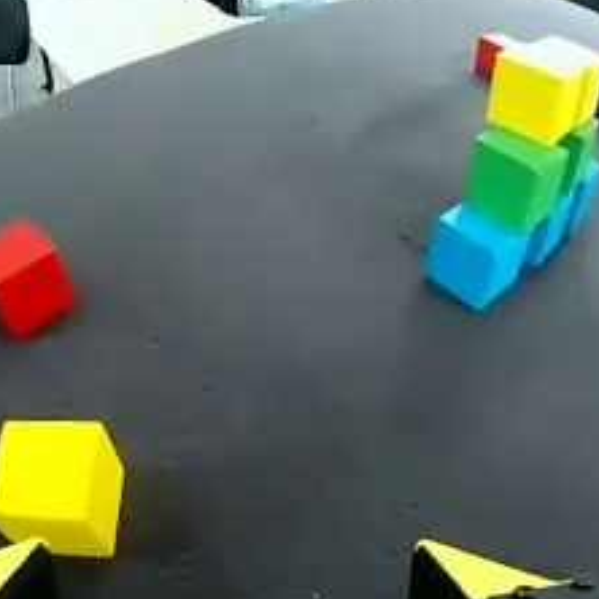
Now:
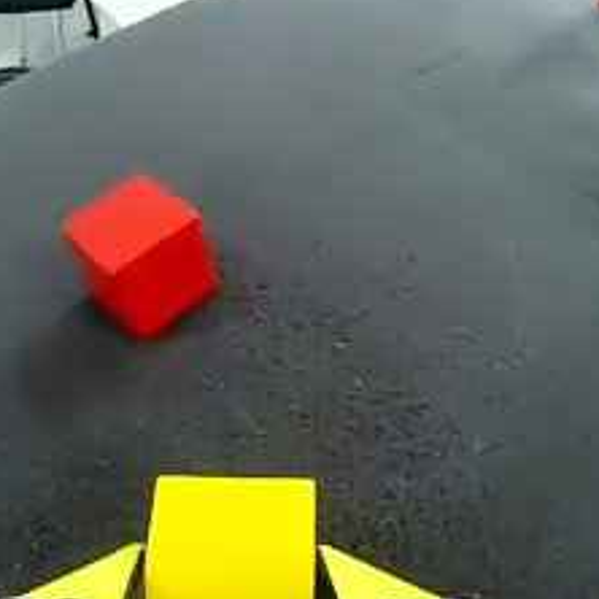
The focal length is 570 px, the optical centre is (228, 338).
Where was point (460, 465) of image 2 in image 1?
[230, 431]
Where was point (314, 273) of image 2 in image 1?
[147, 296]
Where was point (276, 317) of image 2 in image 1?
[113, 326]
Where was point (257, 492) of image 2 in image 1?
[58, 425]
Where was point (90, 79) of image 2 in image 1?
[13, 141]
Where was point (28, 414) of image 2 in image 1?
out of view
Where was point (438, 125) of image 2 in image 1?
[278, 182]
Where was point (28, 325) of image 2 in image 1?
out of view
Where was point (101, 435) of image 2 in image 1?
out of view
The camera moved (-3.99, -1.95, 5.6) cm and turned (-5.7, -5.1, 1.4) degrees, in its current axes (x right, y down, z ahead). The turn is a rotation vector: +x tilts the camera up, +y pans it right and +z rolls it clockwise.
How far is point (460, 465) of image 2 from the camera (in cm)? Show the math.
In image 1: (230, 431)
Lens distortion: too large to triangulate
Depth ≈ 13.0 cm
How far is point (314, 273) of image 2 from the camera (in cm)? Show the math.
In image 1: (147, 296)
Lens distortion: small
Without the rotation = (147, 296) rotated by (5.7, 5.1, -1.4) degrees = (196, 240)
Disparity in x = 196 - 314 = -118 px
Pixels from centre = 196 - 228 = -32 px
Depth = (focal length · move right - pixels from centre · move ahead) / disparity = (570 · (-3.99) - (-32) · 5.6) / (-118) = (-2274.3 - (-179.2)) / (-118) = -2095.1 / (-118) = 17.8 cm
